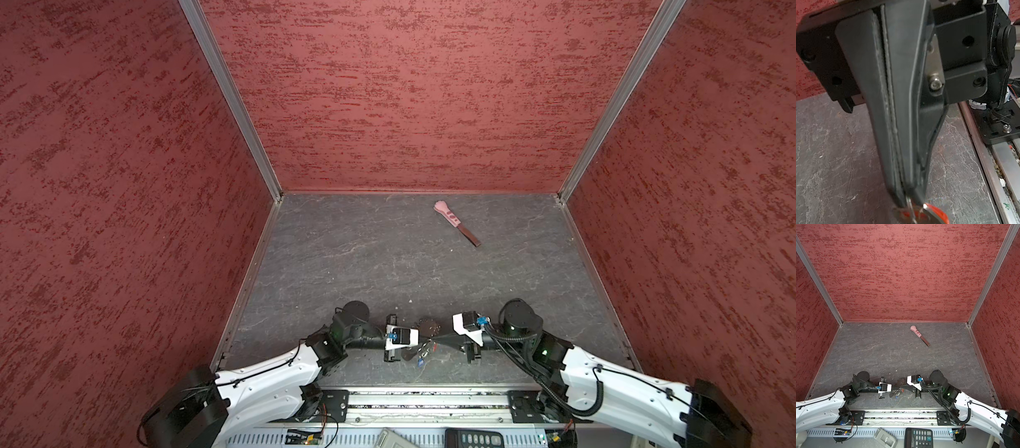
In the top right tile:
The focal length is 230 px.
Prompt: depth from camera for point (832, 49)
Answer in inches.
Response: It's roughly 4.8 in from the lens.

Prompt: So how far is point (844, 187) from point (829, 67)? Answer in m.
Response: 0.268 m

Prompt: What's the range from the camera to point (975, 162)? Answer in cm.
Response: 32.3 cm, roughly.

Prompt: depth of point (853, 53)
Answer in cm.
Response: Its depth is about 10.1 cm.

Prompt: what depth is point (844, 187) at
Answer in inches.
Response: 14.0 in from the camera.

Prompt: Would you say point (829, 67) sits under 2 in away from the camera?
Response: no

